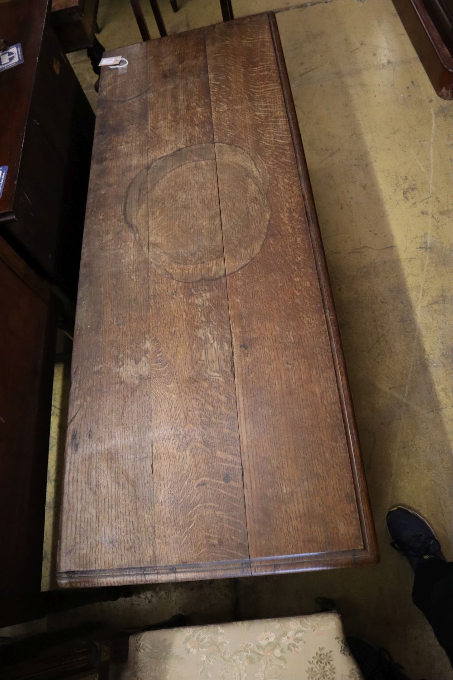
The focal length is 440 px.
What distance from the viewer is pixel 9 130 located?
4.76 ft

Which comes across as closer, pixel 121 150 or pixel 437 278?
pixel 121 150

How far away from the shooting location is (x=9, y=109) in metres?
1.50

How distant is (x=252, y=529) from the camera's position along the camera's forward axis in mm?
997

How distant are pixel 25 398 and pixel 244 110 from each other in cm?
116

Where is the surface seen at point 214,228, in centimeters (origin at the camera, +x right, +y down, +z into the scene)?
(-4, -33, 132)

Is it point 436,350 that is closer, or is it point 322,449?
point 322,449

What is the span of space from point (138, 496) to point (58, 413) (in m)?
1.07

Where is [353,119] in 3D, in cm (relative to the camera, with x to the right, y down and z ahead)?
(66, -115, 230)

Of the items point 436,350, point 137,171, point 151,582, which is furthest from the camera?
point 436,350

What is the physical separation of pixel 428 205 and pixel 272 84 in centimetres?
98

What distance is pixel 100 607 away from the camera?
1692 mm

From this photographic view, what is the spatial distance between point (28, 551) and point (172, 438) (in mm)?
605

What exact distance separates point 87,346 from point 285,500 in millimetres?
664

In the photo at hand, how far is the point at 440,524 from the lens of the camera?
1612 mm

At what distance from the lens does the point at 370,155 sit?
221 cm

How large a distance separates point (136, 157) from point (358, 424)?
1.28 meters

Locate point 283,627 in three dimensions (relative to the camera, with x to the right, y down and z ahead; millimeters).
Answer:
(142, 717, 1104)

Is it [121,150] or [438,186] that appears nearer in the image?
[121,150]

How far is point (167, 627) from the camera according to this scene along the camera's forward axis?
4.15ft

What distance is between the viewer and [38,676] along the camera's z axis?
1119 mm

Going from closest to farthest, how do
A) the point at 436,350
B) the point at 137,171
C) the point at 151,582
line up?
the point at 151,582, the point at 137,171, the point at 436,350

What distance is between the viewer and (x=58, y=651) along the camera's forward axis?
4.03 ft
